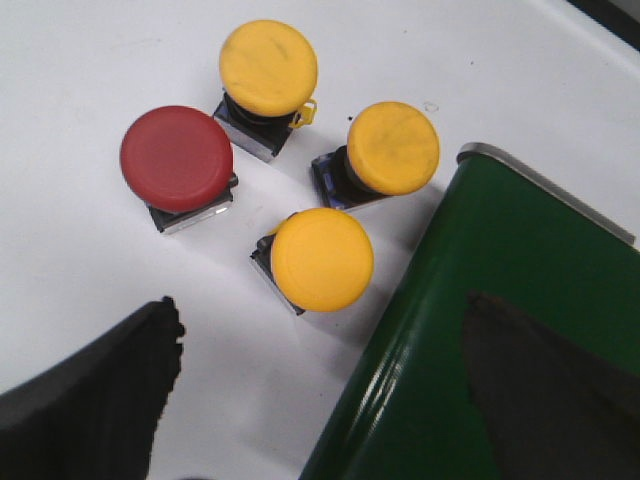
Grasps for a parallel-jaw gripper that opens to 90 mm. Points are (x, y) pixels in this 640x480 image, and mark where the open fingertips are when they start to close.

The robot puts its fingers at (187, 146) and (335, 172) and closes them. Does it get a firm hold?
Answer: No

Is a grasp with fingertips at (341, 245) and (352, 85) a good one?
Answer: No

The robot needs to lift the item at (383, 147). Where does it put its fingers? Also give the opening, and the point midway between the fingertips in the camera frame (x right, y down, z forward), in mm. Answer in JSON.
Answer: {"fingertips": [[327, 115], [416, 219]], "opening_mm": 61, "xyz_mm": [23, -23, 220]}

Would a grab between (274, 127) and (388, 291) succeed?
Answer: No

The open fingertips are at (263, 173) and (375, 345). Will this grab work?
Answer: Yes

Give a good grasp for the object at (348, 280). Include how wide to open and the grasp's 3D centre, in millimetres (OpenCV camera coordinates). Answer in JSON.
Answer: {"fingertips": [[282, 197], [337, 334]], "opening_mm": 62, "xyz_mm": [-5, 20, 206]}

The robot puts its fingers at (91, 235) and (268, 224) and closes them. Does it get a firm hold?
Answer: No

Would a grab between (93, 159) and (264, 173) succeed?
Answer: Yes

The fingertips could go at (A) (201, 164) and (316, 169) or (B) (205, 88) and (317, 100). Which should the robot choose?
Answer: B

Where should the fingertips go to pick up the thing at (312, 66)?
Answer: [[193, 75], [328, 115]]

